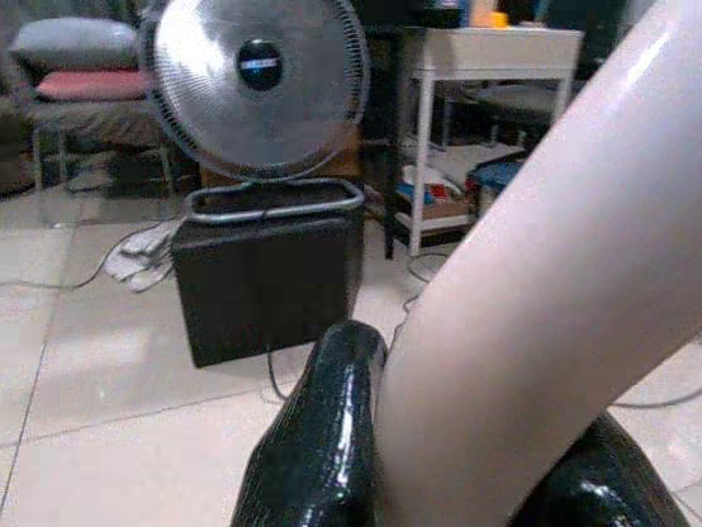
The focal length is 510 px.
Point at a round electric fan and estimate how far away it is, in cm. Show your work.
Pixel: (256, 84)
Edges: (157, 111), (363, 111)
Size in pixels = 363 − 157 = 206 px
Real size ≈ 38.9 cm
Distance = focal length × real size / size in pixels = 510 × 38.9 / 206 = 96.3 cm
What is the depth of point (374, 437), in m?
0.063
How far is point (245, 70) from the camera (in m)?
0.953
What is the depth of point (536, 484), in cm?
6.0
